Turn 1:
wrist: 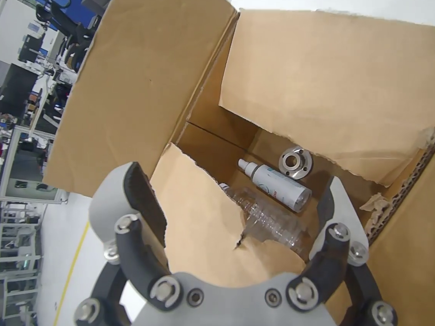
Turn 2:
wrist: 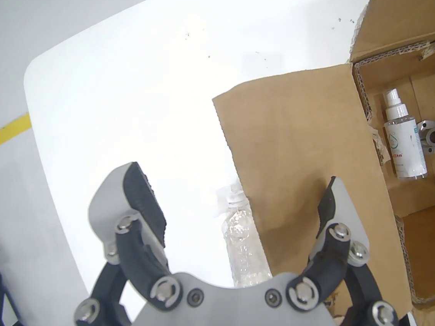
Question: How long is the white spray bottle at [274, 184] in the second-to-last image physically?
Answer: 5.4 inches

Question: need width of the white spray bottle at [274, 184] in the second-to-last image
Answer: 1.5 inches

